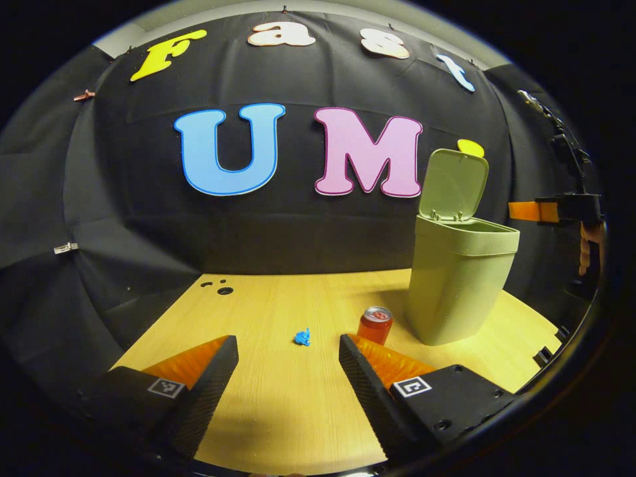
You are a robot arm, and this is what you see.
Need the farther of the wooden table at 282,397 and pixel 352,130 from the camera.
The farther one is pixel 352,130.

Need the farther of the pale green desktop bin at 458,285 and the small blue crumpled paper at 303,337 from the camera.
The farther one is the small blue crumpled paper.

Need the farther of the orange-red pop can at 375,324 and pixel 436,183 from the camera.
The farther one is pixel 436,183.

Need the farther of pixel 403,329 and pixel 368,381 from the camera.
The farther one is pixel 403,329.

Find the distance between pixel 271,204 and the camera.
Maybe 61.1 cm.

